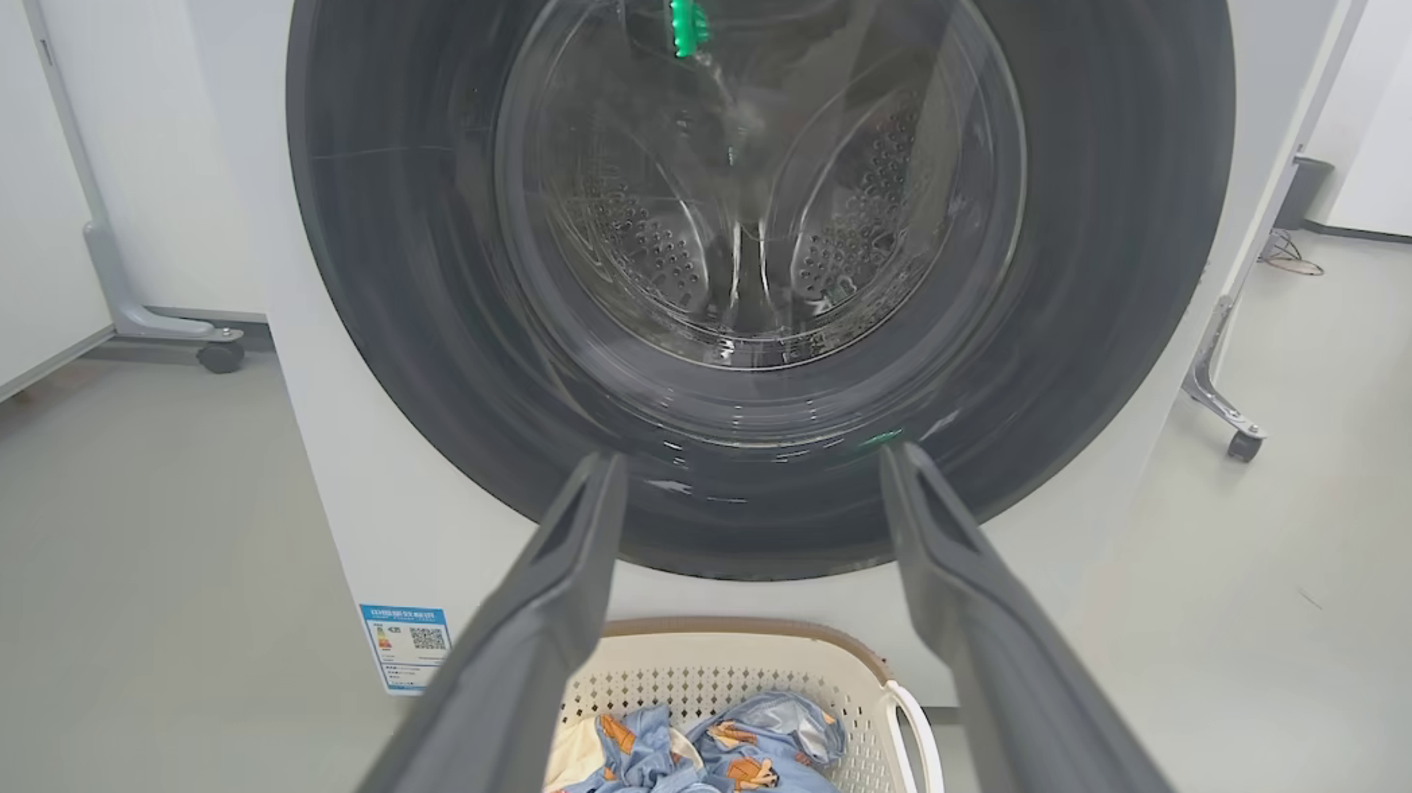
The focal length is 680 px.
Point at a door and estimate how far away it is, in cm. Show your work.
Pixel: (416, 279)
Opposite edges: (305, 226), (1215, 226)
Apparent size = 1215 - 305 = 910 px
Actual size: about 45.7 cm
Distance = focal length * actual size / apparent size = 680 * 45.7 / 910 = 34.1 cm
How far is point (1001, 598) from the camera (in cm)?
7.8
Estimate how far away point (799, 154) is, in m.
0.41
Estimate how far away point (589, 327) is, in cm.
43.7
